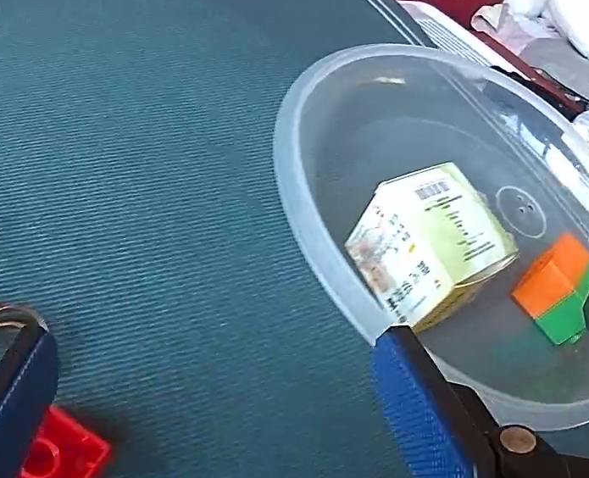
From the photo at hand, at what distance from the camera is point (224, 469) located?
6.34 inches

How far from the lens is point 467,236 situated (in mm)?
195

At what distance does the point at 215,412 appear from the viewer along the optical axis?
6.80 inches

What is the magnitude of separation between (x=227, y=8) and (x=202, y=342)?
25.8cm

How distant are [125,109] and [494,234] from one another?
18.5 cm

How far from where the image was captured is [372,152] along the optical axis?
0.901 feet

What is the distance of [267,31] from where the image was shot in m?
0.34

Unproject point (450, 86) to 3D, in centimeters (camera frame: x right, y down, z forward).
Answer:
(9.8, -9.1, 30.2)

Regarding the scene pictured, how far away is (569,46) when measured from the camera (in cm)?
98.9

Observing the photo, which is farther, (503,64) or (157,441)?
(503,64)

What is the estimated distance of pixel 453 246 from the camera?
0.19 meters

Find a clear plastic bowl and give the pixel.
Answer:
(306, 106)

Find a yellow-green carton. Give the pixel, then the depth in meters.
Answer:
(431, 241), 0.189 meters

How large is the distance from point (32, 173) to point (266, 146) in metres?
0.12

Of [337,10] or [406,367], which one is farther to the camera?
[337,10]

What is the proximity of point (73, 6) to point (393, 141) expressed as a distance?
0.22m

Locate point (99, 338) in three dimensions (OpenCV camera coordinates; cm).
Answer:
(-6.8, 3.7, 17.4)

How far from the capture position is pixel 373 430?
18.6cm

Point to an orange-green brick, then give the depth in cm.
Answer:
(554, 287), 22.4 cm

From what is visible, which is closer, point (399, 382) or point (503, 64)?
point (399, 382)
